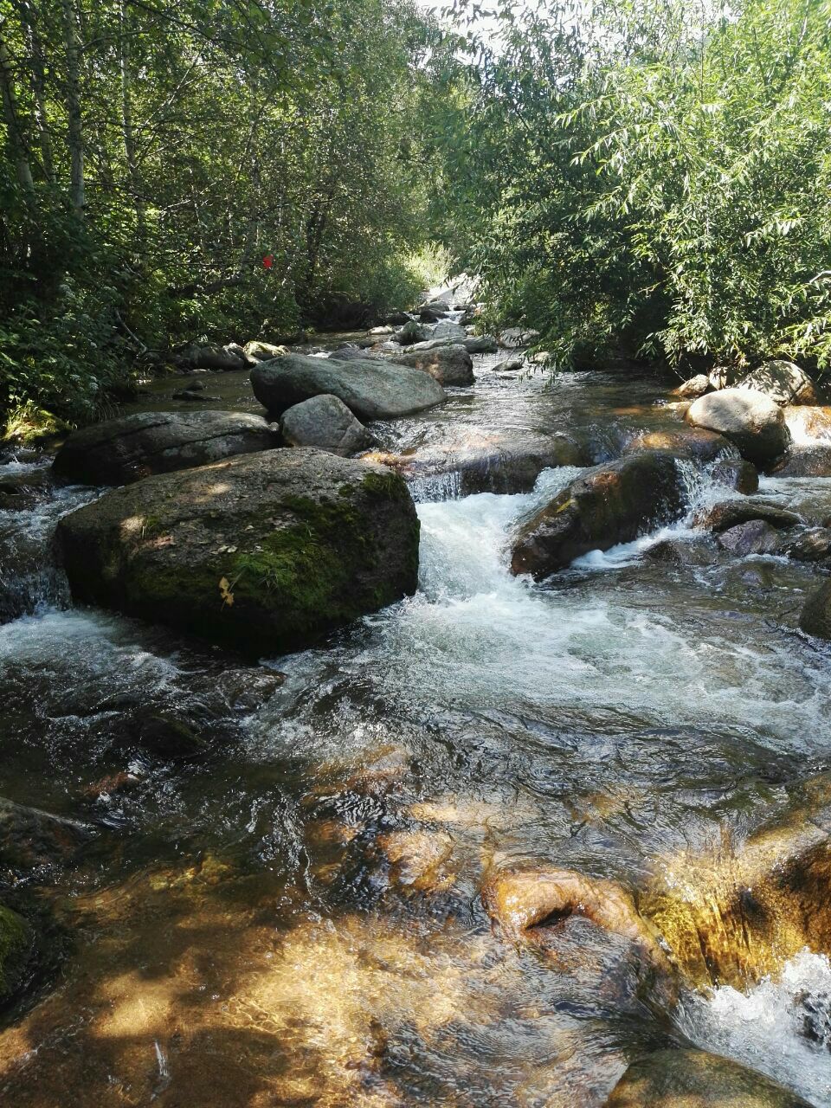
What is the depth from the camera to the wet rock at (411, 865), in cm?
324.4
